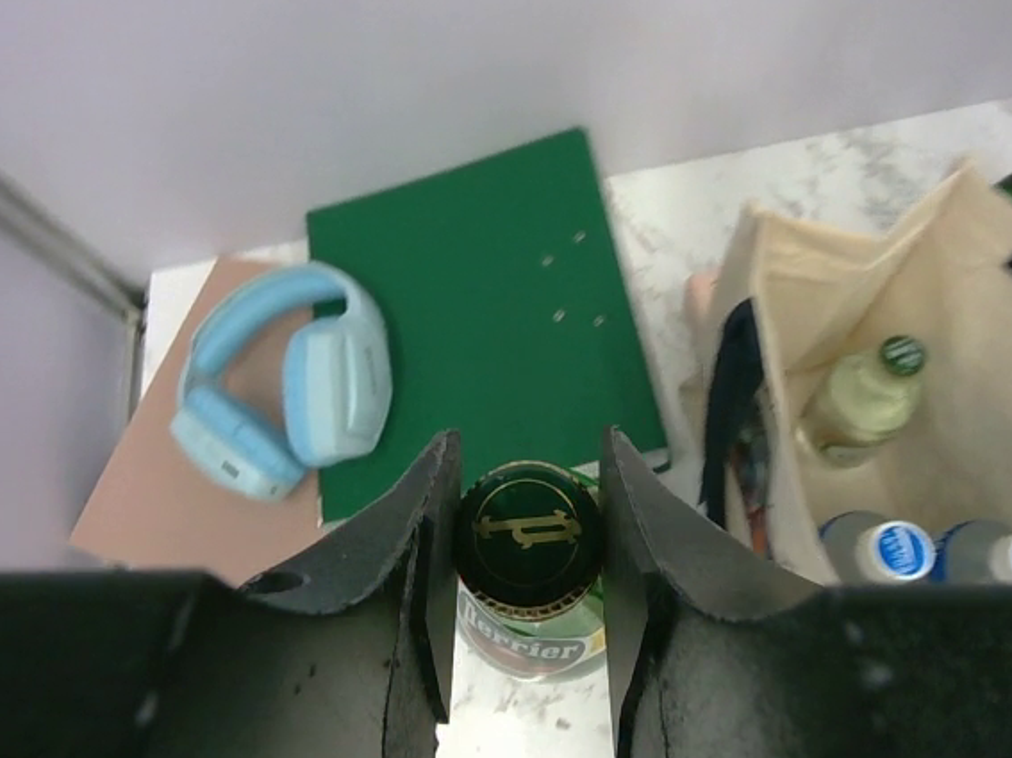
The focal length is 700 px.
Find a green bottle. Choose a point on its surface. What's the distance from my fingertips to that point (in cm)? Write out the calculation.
Where the fingertips would meet: at (534, 450), depth: about 14.9 cm
Green bottle: at (529, 521), depth: about 12.4 cm
Forward = object depth - fingertip depth = 12.4 - 14.9 = -2.5 cm
Right of the fingertips: about -0.1 cm
Down from the fingertips: about 1.0 cm
Total distance = sqrt(forward^2 + right^2 + down^2) = sqrt((-2.5)^2 + (-0.1)^2 + 1.0^2) = 2.7 cm
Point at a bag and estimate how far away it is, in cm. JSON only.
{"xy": [1002, 439], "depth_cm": 43.0}
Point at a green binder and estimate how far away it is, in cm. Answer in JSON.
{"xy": [486, 261], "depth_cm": 61.7}
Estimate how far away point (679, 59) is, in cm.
59.7
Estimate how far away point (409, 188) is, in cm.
66.7
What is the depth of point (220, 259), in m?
0.722
